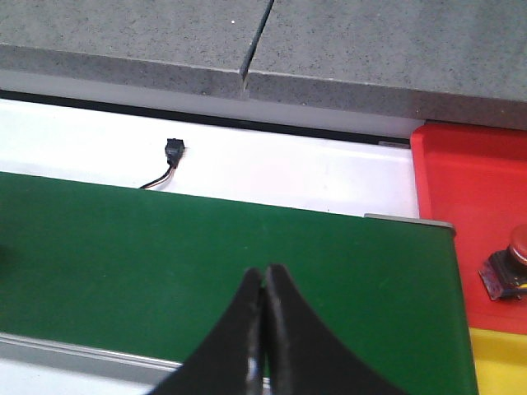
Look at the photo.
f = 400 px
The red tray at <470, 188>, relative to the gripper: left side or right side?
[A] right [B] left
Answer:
A
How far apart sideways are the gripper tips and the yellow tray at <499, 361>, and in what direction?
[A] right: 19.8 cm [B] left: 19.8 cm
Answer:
A
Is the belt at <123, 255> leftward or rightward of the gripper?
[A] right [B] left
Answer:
B
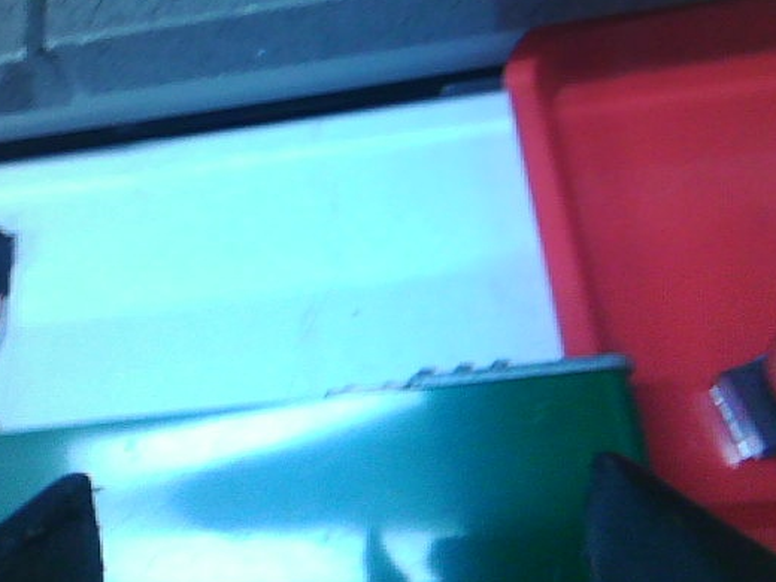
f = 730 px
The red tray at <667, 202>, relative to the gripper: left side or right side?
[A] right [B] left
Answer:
A
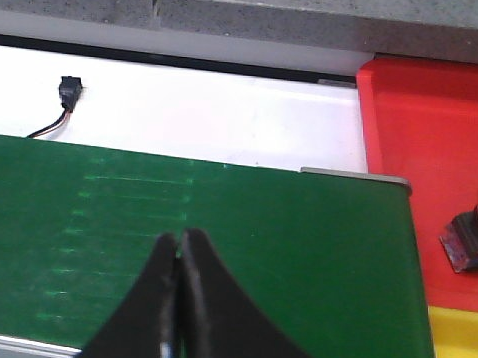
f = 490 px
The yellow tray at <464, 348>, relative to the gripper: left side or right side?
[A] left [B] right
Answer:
B
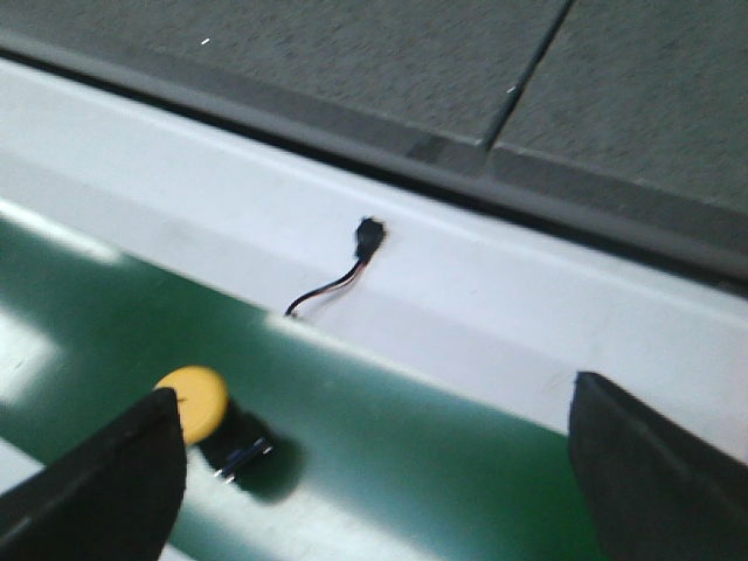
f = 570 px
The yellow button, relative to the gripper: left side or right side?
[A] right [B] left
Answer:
B
